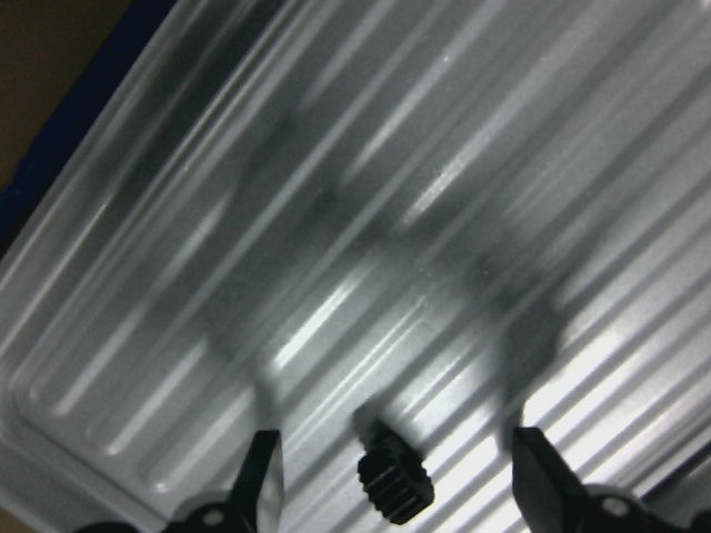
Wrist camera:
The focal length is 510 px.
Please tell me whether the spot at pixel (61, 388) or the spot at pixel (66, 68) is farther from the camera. spot at pixel (61, 388)
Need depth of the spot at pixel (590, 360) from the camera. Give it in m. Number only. 0.148
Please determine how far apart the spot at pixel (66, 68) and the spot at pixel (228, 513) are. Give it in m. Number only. 0.118
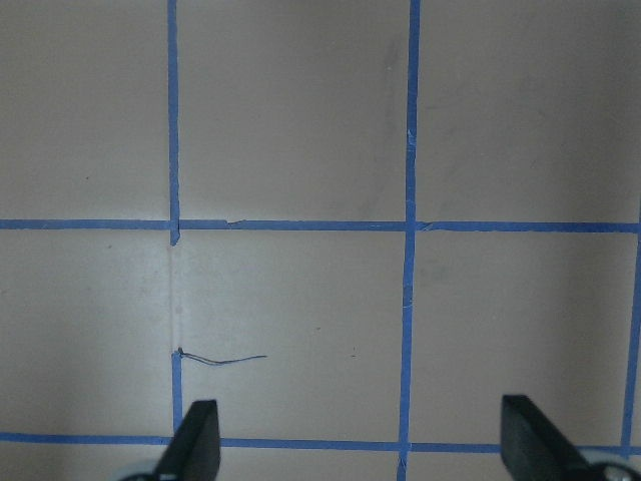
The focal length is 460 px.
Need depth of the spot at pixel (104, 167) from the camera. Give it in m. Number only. 0.483
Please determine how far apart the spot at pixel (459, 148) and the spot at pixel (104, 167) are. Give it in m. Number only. 0.367
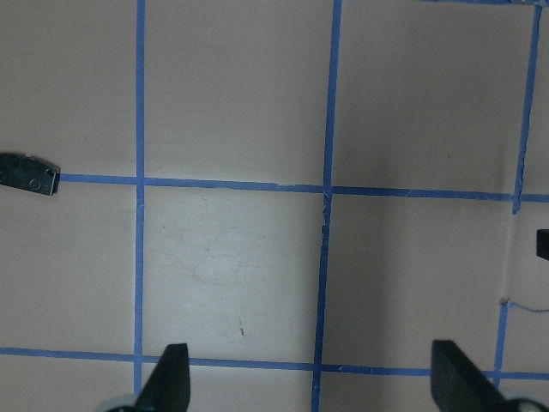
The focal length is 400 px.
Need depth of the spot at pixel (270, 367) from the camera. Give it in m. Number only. 0.532
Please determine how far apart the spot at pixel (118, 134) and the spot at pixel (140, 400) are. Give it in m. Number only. 0.443
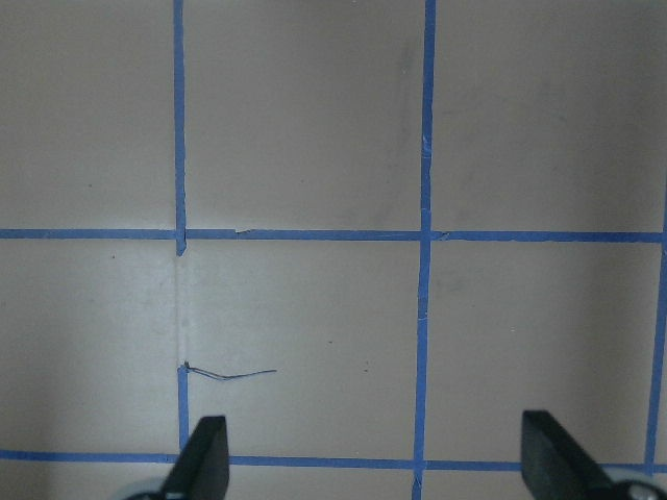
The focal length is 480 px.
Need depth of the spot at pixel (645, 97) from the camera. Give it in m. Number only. 0.461
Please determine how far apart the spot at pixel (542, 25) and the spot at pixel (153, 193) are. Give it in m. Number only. 0.412
